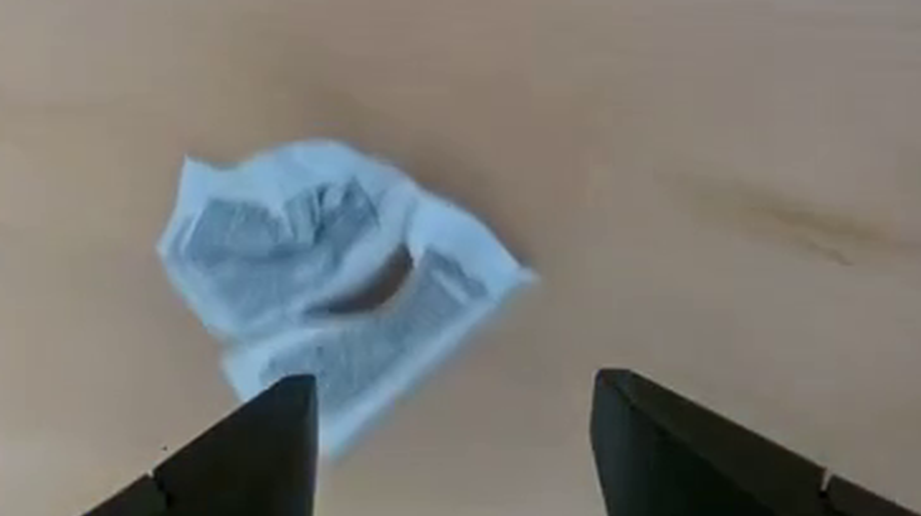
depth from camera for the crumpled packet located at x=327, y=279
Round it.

The camera sees the crumpled packet located at x=327, y=279 at a depth of 15 cm.

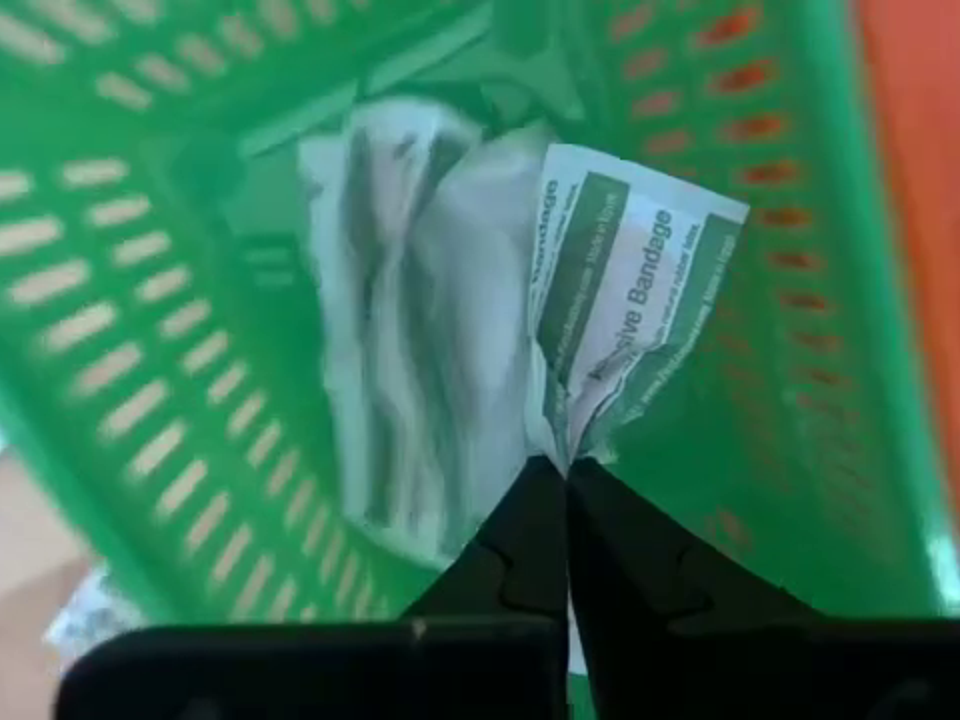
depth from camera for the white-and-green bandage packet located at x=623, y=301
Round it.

The camera sees the white-and-green bandage packet located at x=623, y=301 at a depth of 11 cm.

